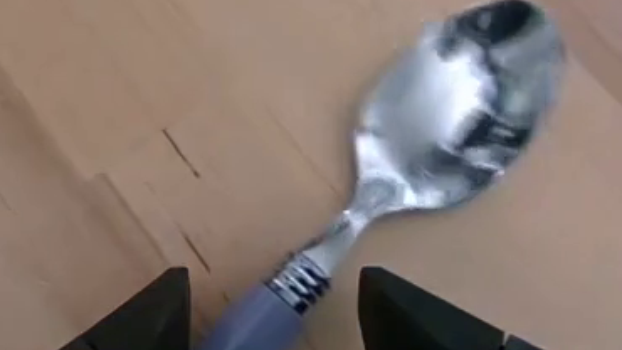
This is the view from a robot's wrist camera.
- Self-check: in my camera frame, up or down to aim at the silver spoon at (461, 98)?
- Up.
- How far into the scene is the silver spoon at (461, 98), counting from the camera?
- 12.2cm.
- Is the silver spoon at (461, 98) positioned to the left or right of the gripper in this frame?
- Right.
